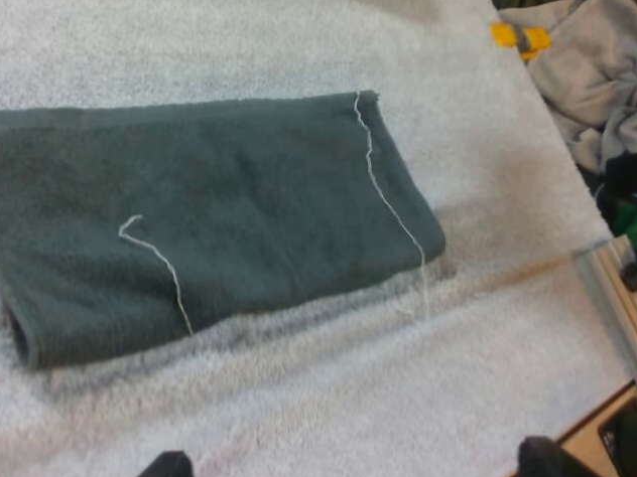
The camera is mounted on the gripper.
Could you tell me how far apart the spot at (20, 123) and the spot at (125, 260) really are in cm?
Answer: 9.3 cm.
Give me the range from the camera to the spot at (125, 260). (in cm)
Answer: 33.7 cm.
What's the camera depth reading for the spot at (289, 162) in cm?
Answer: 42.5 cm.
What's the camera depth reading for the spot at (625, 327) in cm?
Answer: 58.8 cm.
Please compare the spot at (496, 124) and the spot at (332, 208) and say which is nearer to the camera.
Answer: The spot at (332, 208).
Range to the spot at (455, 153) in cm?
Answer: 54.7 cm.
